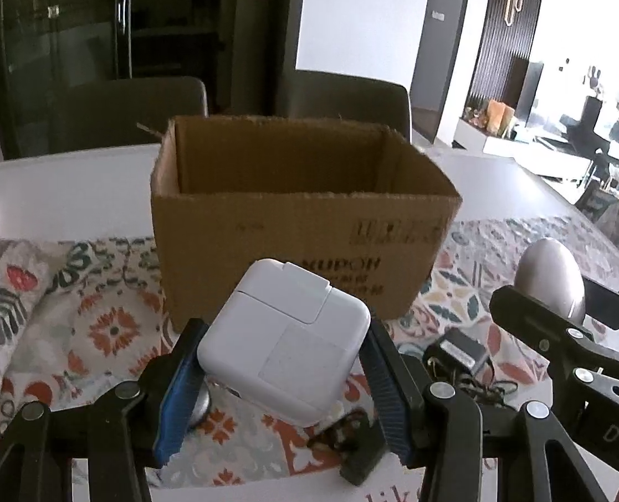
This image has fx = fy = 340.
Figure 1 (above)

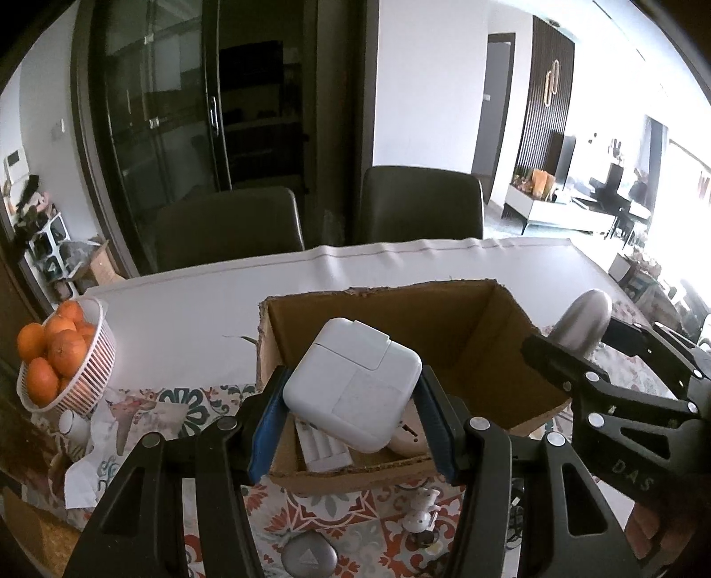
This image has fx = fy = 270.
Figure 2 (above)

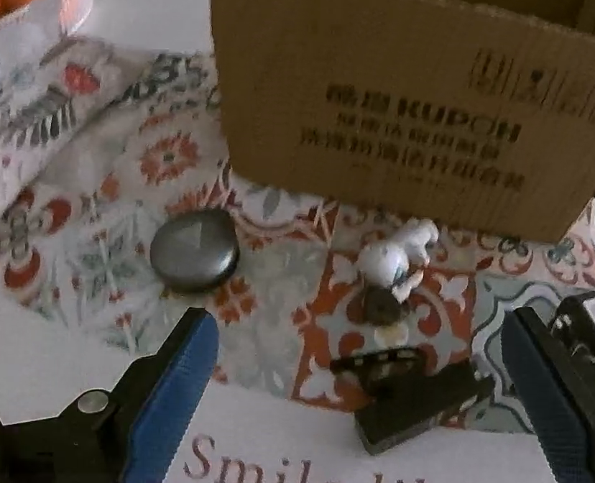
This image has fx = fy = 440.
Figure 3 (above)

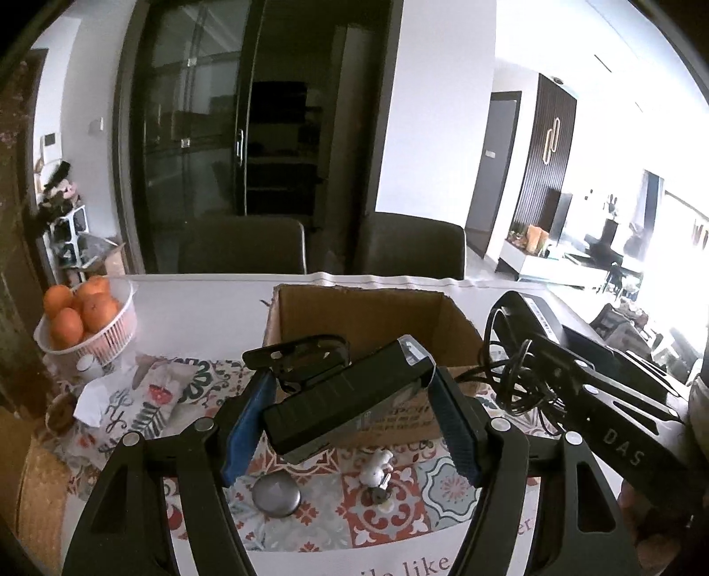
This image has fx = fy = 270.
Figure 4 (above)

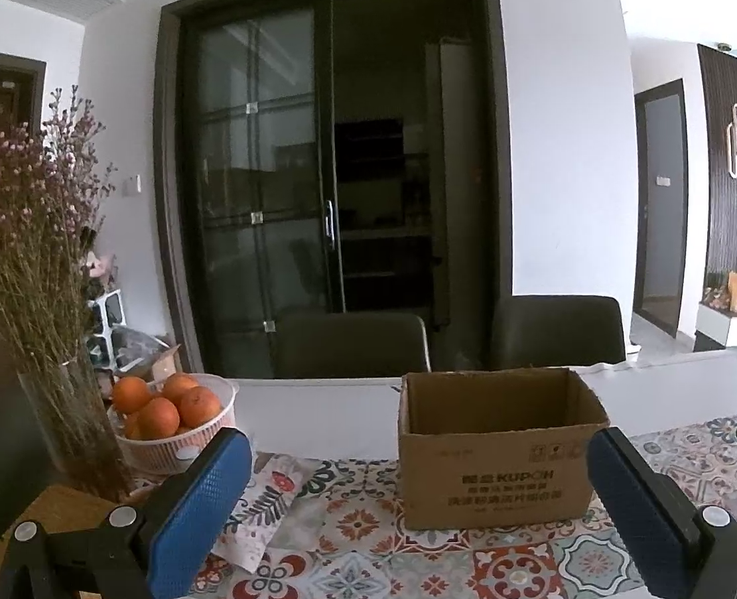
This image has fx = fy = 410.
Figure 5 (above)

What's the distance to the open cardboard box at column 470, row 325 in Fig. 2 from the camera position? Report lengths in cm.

29.5

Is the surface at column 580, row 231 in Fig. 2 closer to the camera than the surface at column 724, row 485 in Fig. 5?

No

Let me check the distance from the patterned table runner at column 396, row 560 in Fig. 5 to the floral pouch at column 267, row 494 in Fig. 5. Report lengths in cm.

17.8

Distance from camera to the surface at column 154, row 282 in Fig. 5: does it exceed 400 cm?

No

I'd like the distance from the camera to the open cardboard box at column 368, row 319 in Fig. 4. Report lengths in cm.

37.4

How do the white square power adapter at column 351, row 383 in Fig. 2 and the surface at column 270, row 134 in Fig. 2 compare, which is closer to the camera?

white square power adapter at column 351, row 383 in Fig. 2

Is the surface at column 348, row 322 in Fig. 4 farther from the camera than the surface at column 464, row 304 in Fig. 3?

Yes

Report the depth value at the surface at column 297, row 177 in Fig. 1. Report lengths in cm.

36.7

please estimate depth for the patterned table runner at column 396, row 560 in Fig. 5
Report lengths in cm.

39.9

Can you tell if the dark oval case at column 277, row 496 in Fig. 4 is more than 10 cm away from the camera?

Yes

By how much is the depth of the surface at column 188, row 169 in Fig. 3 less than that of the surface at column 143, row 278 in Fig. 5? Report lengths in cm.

147.3

